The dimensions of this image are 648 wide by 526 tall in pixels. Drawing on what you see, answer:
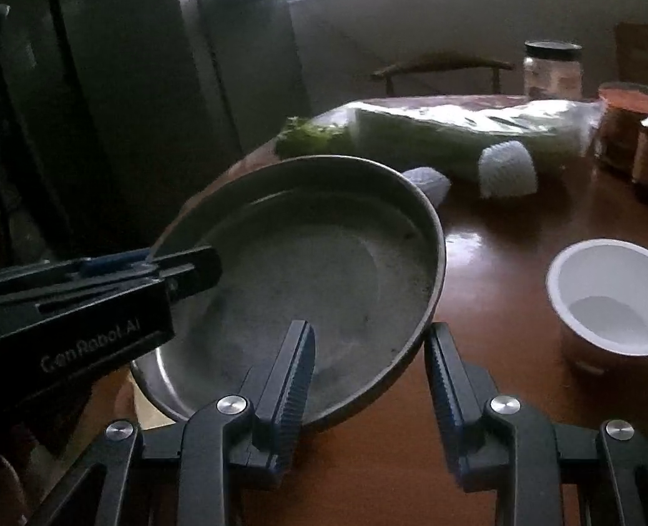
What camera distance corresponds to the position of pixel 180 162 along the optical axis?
97.7cm

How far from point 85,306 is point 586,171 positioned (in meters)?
0.515

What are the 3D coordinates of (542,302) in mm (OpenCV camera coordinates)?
(174, 35, 274)

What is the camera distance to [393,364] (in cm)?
10.4

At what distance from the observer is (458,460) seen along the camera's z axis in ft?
0.225

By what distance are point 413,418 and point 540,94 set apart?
20.50 inches

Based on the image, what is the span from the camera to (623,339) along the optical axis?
221mm

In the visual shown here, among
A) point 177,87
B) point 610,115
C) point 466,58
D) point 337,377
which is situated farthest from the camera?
point 466,58

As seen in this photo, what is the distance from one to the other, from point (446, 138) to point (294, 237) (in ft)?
0.938

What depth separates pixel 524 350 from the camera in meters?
0.246

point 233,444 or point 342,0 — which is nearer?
point 233,444

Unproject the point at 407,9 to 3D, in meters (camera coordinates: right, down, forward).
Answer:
(0.273, -0.892, 1.119)

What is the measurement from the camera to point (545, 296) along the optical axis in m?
0.276

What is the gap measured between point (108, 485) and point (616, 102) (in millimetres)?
542

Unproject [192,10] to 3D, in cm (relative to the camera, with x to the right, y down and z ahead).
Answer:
(-33.5, -58.5, 73.6)

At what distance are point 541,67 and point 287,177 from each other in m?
0.501

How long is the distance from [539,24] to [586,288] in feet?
4.069

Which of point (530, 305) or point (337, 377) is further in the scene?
point (530, 305)

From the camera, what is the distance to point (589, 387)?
0.207m

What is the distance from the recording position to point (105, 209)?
1.202 metres

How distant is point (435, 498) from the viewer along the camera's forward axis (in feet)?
0.613

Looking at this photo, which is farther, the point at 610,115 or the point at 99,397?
the point at 610,115

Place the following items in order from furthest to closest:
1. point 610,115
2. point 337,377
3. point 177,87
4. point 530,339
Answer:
point 177,87
point 610,115
point 530,339
point 337,377
